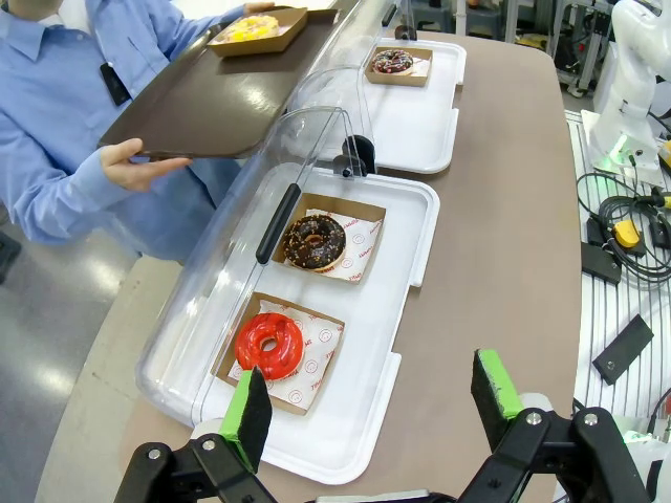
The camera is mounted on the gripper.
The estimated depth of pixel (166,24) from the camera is 0.58 m.
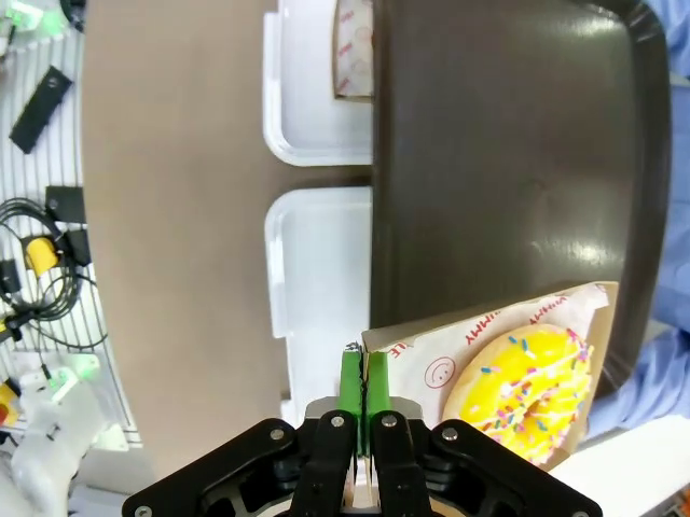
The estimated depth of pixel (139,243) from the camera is 0.44 m.
